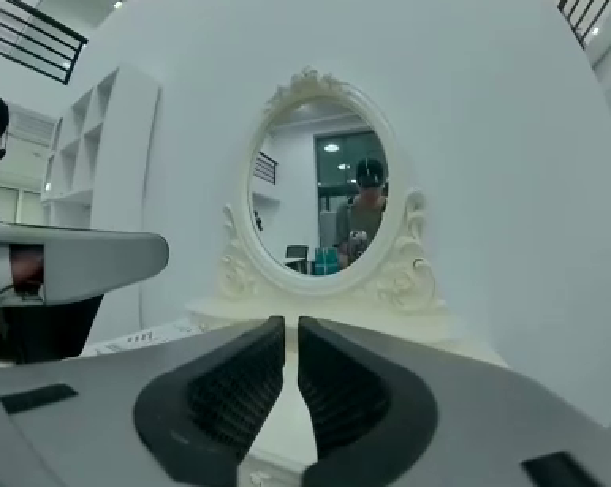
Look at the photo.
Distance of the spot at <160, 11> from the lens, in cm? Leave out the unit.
103.4
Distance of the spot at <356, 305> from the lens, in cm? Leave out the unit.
64.2
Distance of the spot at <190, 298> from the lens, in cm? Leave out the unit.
85.7
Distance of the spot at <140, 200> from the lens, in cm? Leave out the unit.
96.6
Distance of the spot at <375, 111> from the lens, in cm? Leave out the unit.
60.6
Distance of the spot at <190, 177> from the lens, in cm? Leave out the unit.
86.3
